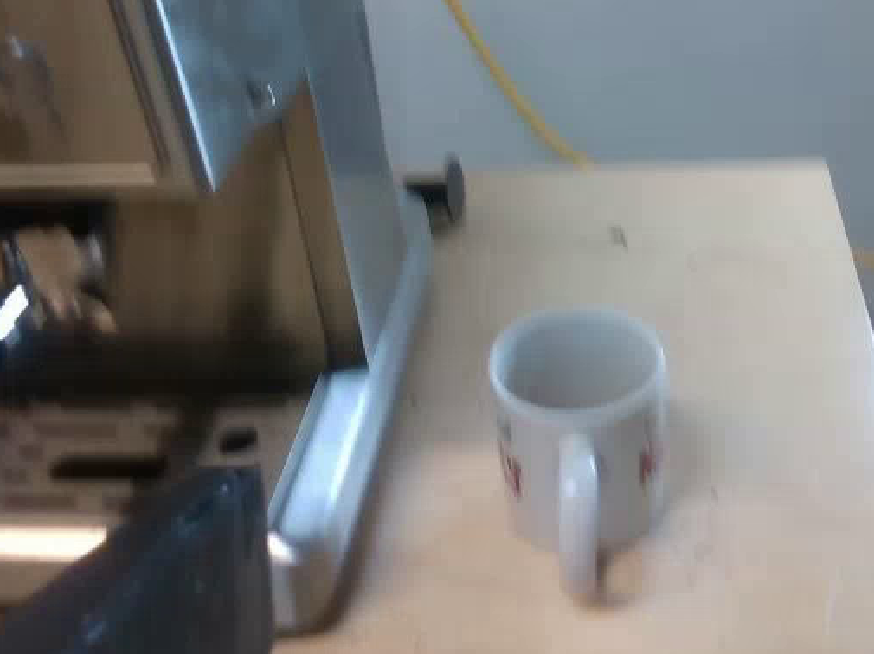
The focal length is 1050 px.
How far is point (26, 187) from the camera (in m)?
0.371
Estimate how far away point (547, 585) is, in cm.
49.3
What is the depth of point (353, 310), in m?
0.535
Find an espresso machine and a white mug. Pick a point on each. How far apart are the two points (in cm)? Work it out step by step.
Espresso machine: pixel (212, 244), depth ≈ 51.0 cm
White mug: pixel (577, 374), depth ≈ 52.5 cm
Difference across the image ≈ 18.7 cm
Depth difference = 52.5 - 51.0 = 1.5 cm
Total distance = sqrt(difference across the image^2 + depth difference^2) = sqrt(18.7^2 + 1.5^2) = 18.8 cm
